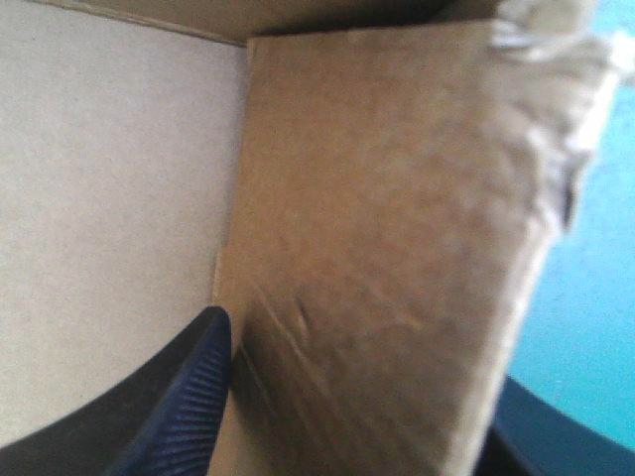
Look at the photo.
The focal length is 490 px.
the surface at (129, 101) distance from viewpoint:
147 mm
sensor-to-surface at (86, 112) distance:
147 mm
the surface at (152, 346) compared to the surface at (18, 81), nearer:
The surface at (18, 81)
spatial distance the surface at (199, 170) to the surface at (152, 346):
62 mm
